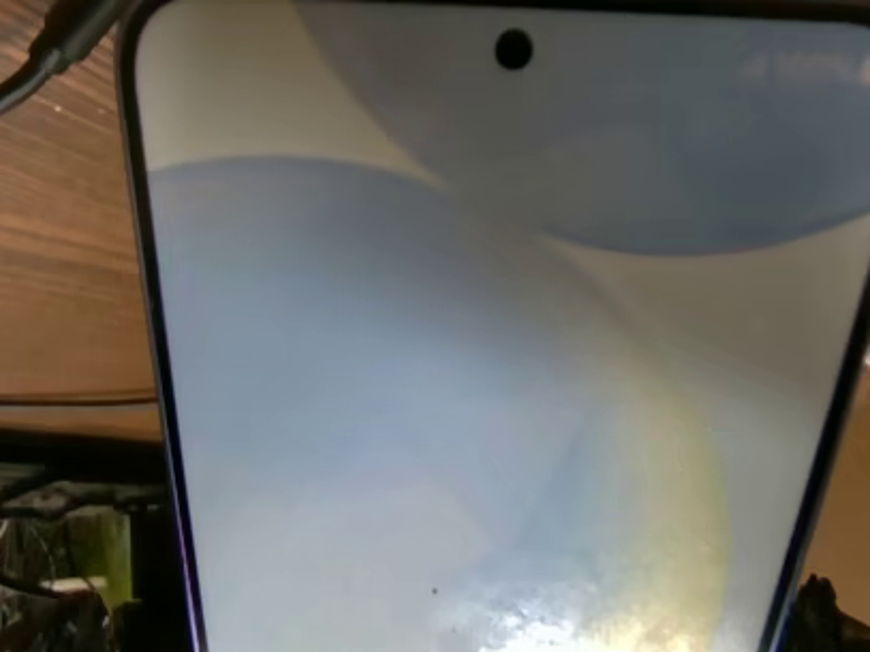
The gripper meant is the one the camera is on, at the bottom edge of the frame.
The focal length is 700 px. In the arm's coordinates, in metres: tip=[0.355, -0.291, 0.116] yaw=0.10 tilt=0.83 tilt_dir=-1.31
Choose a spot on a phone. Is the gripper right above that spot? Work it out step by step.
Phone: at (520, 216)
Going straight down, the gripper lands at: (450, 631)
Error right in the image: about 0.015 m
Error up in the image: about 0.037 m
Image right, in the arm's axes = (cos(yaw), sin(yaw)) = (cos(0.10), sin(0.10)) = (0.995, 0.100)
Image up, in the arm's axes = (-sin(yaw), cos(yaw)) = (-0.100, 0.995)
Move = error right * image right + error up * image up = 0.015 * (0.995, 0.100) + 0.037 * (-0.100, 0.995) = (0.011, 0.038) m
Goal = tip + move = (0.355, -0.291) + (0.011, 0.038) = (0.366, -0.253) m
Distance to move = sqrt(0.011^2 + 0.038^2) = 0.040 m
Lined up (within 0.02 m)? 0.040 >= 0.02, so no
